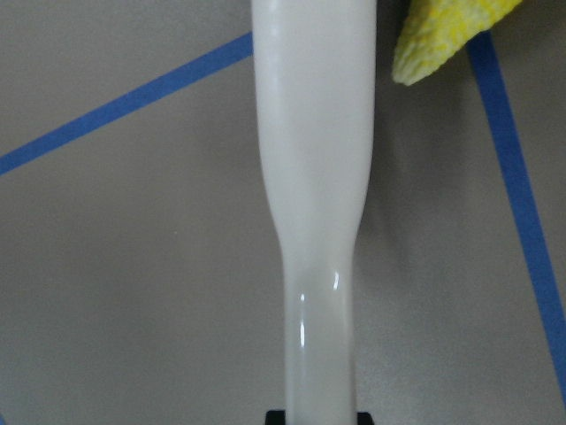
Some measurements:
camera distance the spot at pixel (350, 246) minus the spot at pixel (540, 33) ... -4 cm
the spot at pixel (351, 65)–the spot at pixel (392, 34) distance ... 7 cm
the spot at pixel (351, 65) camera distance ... 12 cm
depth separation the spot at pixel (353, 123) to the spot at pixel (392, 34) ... 6 cm
